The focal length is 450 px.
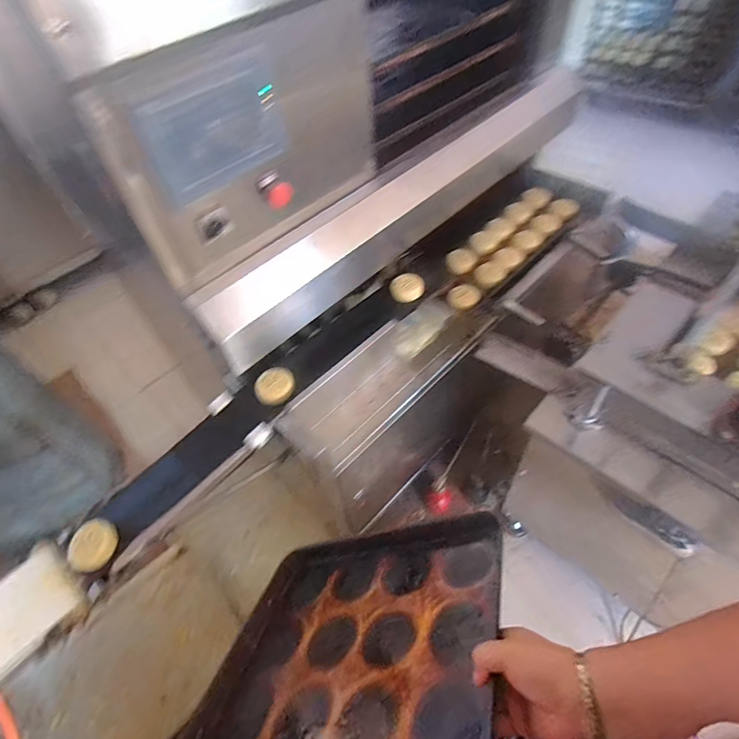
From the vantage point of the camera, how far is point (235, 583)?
129.5 centimetres

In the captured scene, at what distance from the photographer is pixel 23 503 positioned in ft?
4.364

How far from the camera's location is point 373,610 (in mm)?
604

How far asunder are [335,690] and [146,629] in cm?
104.3

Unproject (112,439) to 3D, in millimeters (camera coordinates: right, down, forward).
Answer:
(-985, 268, 1711)

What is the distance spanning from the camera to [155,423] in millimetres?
1659

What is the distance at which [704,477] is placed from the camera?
32.76 inches

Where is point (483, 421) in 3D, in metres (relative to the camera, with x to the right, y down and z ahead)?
(0.368, 0.167, 1.442)

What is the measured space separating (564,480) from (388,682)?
0.794m

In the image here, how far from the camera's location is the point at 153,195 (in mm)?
655

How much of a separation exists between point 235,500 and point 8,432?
648 millimetres

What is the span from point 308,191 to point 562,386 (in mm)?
674

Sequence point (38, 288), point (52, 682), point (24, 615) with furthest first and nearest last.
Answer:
point (38, 288)
point (52, 682)
point (24, 615)

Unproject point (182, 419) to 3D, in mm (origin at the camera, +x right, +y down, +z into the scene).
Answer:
(-680, 182, 1619)

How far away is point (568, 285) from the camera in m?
1.572

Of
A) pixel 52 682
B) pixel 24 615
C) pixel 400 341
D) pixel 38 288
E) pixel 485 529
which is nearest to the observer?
pixel 485 529

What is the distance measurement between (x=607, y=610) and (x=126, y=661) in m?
1.322

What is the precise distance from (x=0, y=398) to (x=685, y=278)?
1698 mm

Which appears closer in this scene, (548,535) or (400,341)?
(400,341)

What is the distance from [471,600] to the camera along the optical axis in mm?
534

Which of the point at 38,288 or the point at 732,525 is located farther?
the point at 38,288

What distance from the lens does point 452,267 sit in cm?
119.7

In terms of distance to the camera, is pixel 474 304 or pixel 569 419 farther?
pixel 474 304
